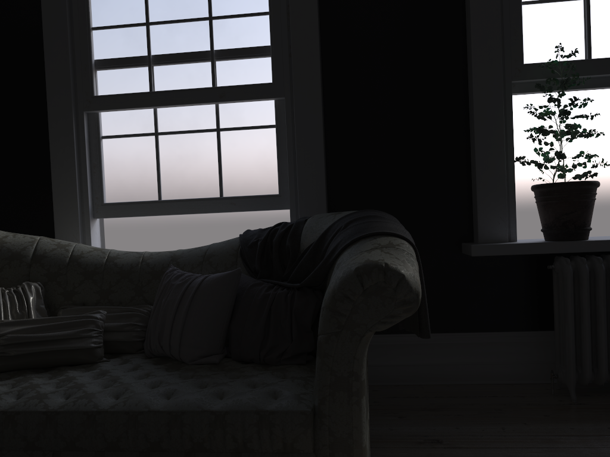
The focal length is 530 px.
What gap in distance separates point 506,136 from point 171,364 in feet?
7.80

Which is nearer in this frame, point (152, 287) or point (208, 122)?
point (152, 287)

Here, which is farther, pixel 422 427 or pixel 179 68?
pixel 179 68

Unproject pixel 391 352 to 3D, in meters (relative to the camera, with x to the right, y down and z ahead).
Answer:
(0.57, 0.75, 3.47)

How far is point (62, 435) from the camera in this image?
1975mm

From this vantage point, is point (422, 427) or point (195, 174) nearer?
point (422, 427)

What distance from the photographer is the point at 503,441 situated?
2.53 meters

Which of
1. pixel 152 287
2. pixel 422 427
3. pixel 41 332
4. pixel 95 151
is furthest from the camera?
pixel 95 151

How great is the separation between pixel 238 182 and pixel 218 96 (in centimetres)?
57

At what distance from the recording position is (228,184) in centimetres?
354

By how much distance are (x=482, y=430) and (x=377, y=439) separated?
0.54m

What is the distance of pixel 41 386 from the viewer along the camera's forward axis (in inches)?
87.1

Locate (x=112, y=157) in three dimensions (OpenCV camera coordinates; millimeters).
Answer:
(-1319, -560, 3615)

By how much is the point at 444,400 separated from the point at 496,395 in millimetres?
333

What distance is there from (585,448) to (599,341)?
2.62ft

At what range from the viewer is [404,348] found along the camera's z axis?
11.3 ft

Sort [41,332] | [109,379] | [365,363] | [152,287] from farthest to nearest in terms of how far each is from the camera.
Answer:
[152,287]
[41,332]
[109,379]
[365,363]

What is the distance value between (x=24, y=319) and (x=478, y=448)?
88.8 inches

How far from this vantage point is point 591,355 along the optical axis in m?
2.99

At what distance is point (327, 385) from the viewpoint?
6.07 ft

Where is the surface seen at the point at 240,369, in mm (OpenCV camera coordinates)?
(-284, 576, 2323)

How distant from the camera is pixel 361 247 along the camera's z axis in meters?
2.09

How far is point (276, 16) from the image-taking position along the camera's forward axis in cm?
338
